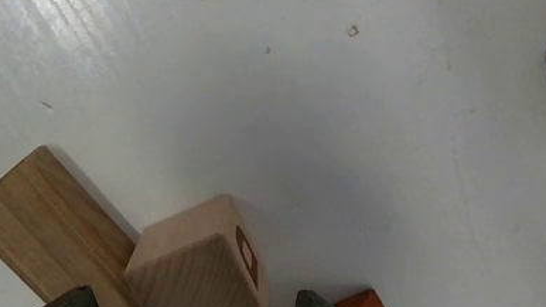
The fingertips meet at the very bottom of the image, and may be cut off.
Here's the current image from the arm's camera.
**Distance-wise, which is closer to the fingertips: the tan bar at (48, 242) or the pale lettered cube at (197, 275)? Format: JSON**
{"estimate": "pale lettered cube"}

